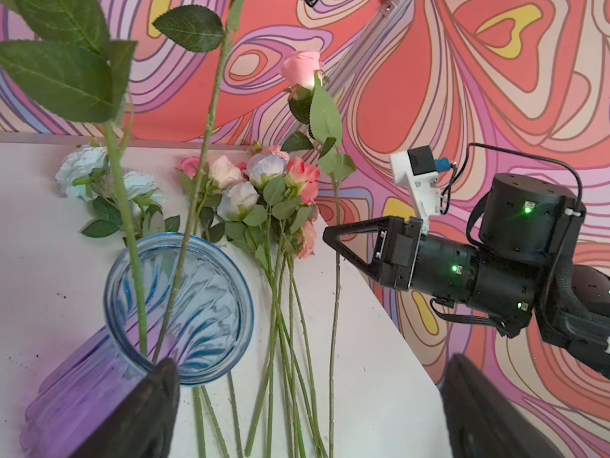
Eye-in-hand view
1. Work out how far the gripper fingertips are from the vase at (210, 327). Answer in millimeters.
Close to 188 millimeters.
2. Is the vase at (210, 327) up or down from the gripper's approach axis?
Go down.
